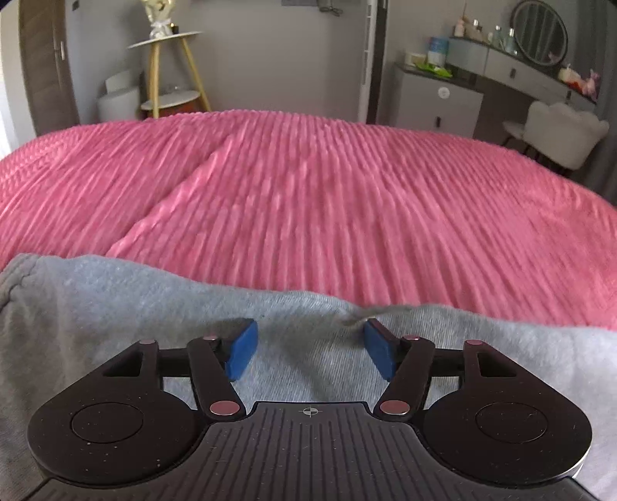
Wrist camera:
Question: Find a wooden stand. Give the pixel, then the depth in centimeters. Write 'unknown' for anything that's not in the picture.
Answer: (155, 74), 118.3 centimetres

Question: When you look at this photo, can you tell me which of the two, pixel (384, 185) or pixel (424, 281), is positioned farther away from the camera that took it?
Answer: Pixel (384, 185)

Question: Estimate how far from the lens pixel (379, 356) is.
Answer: 11.4 centimetres

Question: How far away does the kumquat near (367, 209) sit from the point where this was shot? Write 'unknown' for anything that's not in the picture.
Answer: unknown

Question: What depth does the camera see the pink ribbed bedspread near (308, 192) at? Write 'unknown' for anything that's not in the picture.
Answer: 28.7 centimetres

